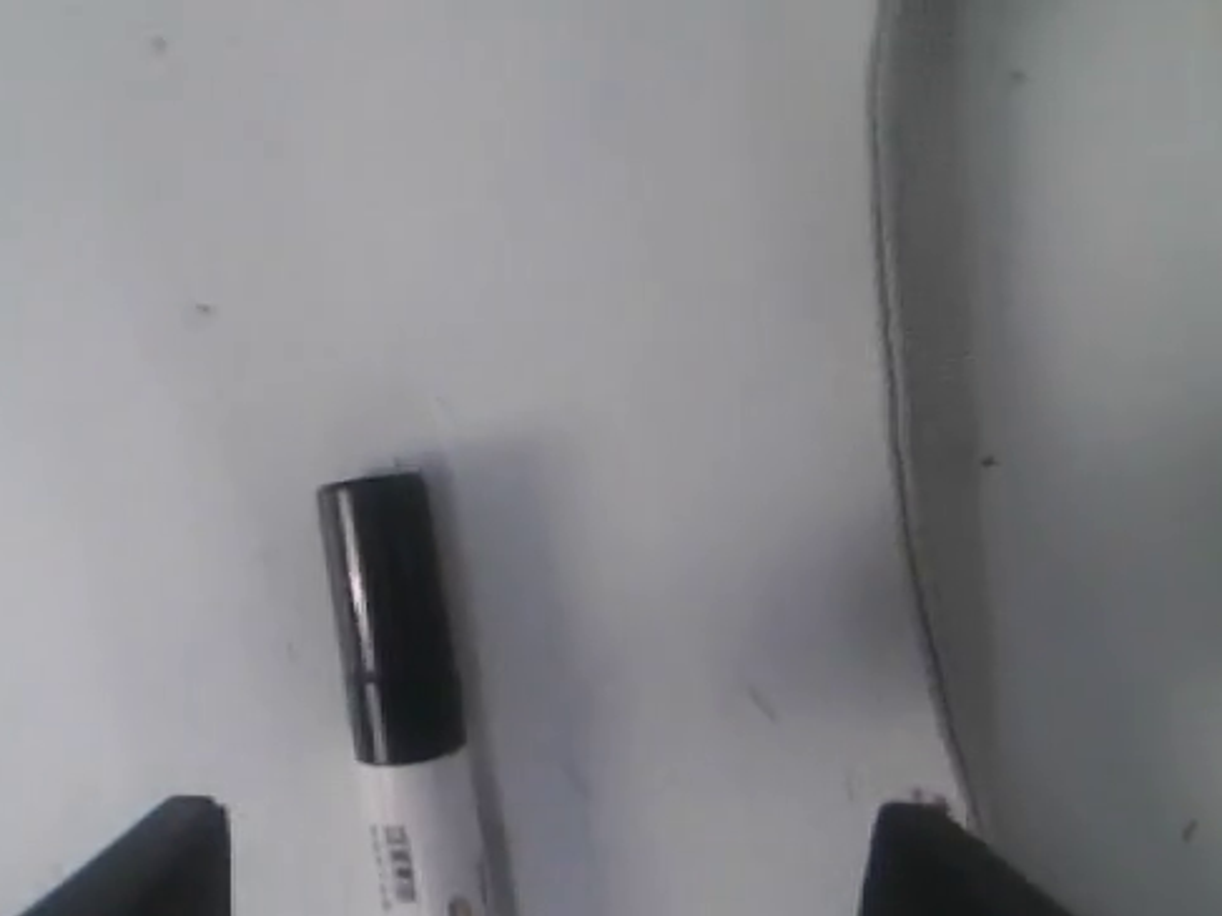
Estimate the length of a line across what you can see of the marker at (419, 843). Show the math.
True size ≈ 1.4 cm
Edges: (372, 850), (479, 835)
Size in the image = √((479 − 372)² + (850 − 835)²) = 108 px
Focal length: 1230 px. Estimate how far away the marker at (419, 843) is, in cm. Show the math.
Depth = focal length × true size ÷ size in the image = 1230 × 1.4 ÷ 108 = 15.9 cm
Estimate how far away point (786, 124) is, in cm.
15.9
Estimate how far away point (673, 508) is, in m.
0.163
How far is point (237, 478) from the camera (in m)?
0.157
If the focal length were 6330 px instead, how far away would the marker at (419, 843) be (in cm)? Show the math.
Depth = focal length × true size ÷ size in the image = 6330 × 1.4 ÷ 108 = 82.1 cm
